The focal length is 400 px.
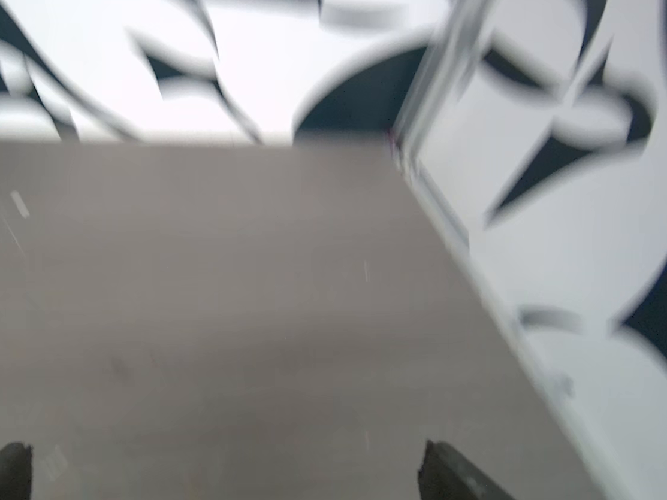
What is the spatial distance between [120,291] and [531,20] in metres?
0.430

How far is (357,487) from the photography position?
9.87 inches

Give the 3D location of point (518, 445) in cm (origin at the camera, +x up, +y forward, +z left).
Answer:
(-11.9, 30.7, -11.3)

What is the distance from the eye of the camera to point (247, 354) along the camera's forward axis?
28.1 cm

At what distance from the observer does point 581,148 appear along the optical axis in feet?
1.275

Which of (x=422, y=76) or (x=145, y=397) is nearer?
(x=145, y=397)

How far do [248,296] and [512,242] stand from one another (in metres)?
0.275

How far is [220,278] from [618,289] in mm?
302

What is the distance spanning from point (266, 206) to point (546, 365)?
0.285m

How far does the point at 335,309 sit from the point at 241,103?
10.38 inches

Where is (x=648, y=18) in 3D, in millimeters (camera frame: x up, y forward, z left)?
(153, 343, -210)

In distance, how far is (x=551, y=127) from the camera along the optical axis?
1.343ft

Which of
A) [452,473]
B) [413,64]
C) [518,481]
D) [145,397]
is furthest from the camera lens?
[413,64]

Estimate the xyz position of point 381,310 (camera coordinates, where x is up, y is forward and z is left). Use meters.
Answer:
(-0.046, 0.347, -0.033)

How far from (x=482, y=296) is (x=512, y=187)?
118mm

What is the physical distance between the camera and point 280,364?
0.935 feet

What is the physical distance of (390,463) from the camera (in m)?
0.267

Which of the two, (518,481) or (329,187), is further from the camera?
(329,187)

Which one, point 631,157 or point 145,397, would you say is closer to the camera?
point 145,397

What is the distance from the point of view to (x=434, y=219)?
1.482 feet

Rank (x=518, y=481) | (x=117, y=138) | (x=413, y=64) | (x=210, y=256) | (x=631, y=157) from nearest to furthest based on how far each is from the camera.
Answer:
(x=518, y=481), (x=210, y=256), (x=631, y=157), (x=117, y=138), (x=413, y=64)

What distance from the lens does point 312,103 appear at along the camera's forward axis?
491 mm

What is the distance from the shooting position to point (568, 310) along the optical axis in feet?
1.328
